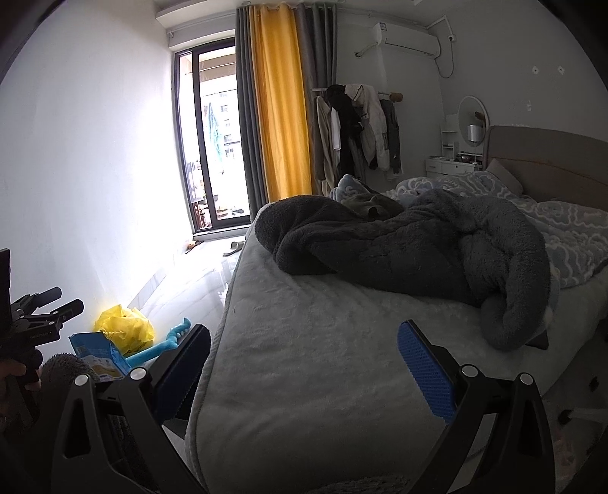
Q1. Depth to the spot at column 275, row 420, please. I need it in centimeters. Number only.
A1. 21.7

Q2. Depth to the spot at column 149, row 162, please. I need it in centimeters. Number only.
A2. 150.5

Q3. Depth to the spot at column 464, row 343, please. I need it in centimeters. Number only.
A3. 28.3

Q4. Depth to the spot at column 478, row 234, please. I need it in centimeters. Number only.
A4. 38.1

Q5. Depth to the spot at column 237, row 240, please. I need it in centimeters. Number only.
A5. 222.2

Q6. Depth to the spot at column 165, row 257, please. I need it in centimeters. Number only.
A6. 173.5

